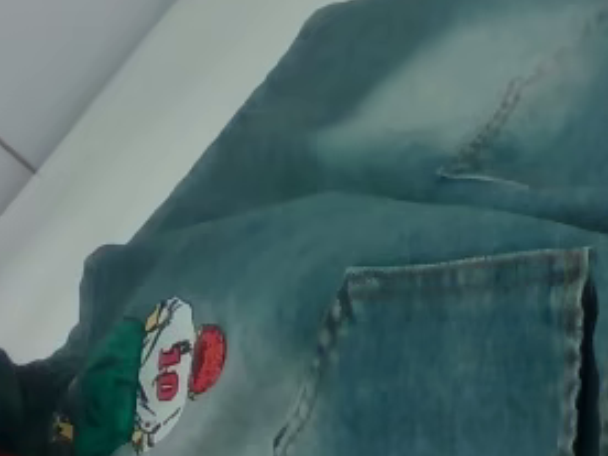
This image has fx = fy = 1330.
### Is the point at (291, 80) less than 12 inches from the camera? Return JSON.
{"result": false}

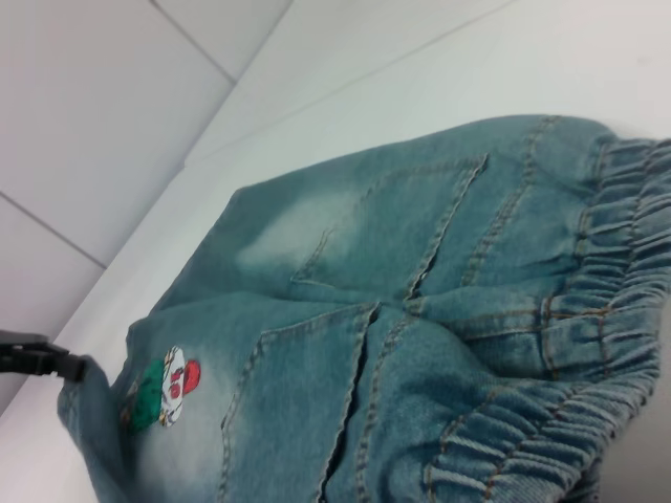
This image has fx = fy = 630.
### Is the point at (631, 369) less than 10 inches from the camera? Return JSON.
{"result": true}

